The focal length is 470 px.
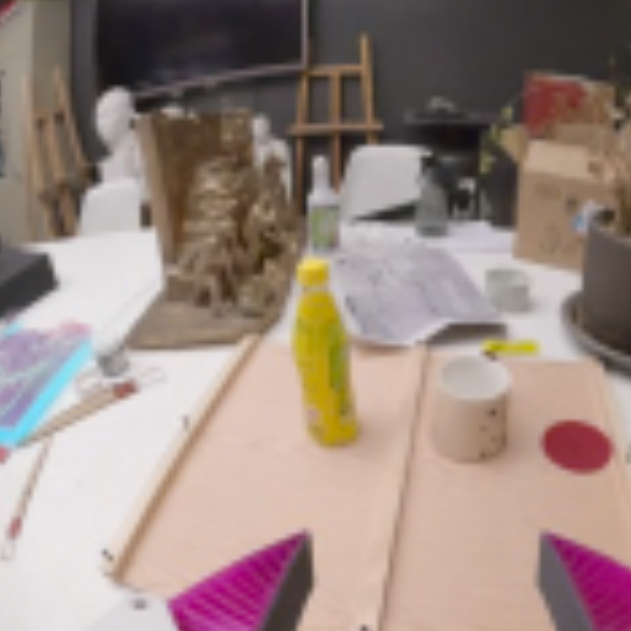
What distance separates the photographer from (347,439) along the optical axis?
551 millimetres

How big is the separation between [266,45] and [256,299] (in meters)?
2.13

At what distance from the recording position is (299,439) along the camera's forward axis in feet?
1.88

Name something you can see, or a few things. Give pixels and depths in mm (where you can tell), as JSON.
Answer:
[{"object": "clear container", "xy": [320, 218]}, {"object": "colourful booklet", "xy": [29, 385], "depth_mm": 702}]

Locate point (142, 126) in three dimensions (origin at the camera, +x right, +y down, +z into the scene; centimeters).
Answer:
(-32.4, -33.6, 75.4)

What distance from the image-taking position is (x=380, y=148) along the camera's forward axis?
194.5 centimetres

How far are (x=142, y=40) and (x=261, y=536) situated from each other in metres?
2.96

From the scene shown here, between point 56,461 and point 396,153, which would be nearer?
point 56,461

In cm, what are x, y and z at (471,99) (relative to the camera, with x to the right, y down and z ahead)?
(79.1, -121.7, 231.6)

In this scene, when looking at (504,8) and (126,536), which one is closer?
(126,536)

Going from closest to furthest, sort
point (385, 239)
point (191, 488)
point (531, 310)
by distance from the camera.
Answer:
point (191, 488) → point (531, 310) → point (385, 239)

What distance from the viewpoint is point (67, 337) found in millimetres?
830

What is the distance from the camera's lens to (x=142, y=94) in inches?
100.41

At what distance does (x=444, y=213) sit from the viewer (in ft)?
3.65

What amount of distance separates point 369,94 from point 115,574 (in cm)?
250.2

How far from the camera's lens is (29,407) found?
2.129ft

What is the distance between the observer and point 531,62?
2.13 metres

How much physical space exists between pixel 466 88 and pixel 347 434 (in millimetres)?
2363
